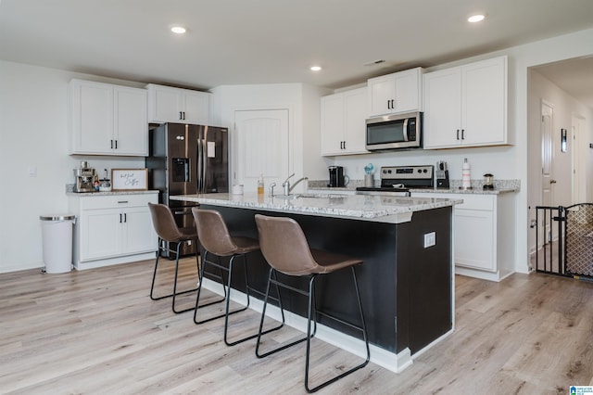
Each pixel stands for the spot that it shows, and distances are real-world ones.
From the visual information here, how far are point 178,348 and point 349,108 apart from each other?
396cm

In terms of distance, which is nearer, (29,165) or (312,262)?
(312,262)

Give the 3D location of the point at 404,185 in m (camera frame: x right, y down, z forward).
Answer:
(1.43, -0.15, 4.89)

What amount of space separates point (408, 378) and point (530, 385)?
0.59 metres

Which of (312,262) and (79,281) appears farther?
(79,281)

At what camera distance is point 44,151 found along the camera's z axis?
4.48m

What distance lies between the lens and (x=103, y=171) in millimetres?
4871

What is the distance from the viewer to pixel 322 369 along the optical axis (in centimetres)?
204

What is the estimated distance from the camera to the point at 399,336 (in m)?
2.03

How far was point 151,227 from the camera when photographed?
4.82 m

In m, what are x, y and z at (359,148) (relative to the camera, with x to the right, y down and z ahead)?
(0.89, -0.68, 5.17)

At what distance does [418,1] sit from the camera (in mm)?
2889

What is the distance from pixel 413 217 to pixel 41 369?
2.26 metres

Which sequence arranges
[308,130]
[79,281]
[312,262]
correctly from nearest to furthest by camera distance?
[312,262] → [79,281] → [308,130]

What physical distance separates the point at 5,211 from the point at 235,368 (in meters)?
3.81

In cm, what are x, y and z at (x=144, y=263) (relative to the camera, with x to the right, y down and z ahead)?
(-189, 82, 460)

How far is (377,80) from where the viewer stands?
477 centimetres

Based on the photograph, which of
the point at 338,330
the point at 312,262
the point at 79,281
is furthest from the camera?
the point at 79,281

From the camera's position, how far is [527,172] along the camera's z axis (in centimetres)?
399

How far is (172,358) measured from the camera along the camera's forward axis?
2.18m

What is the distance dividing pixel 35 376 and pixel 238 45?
3.27 m

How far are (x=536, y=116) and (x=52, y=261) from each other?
19.7 feet
